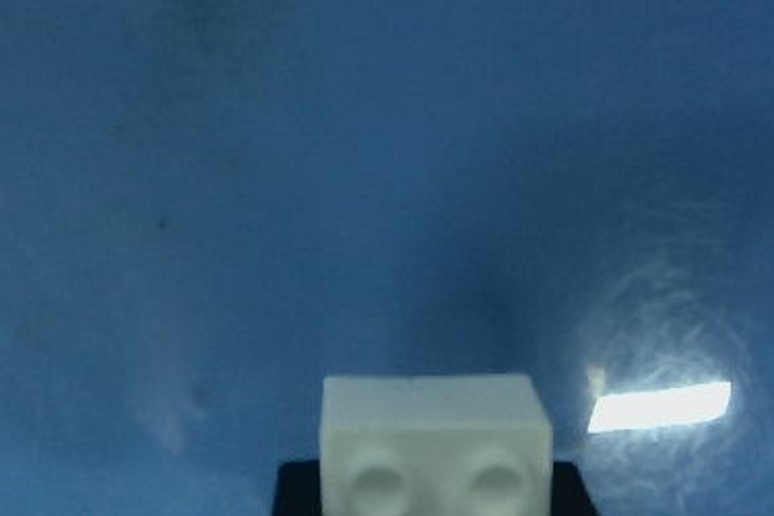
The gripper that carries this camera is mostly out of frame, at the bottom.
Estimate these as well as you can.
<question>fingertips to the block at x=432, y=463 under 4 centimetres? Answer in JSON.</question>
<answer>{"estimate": true}</answer>
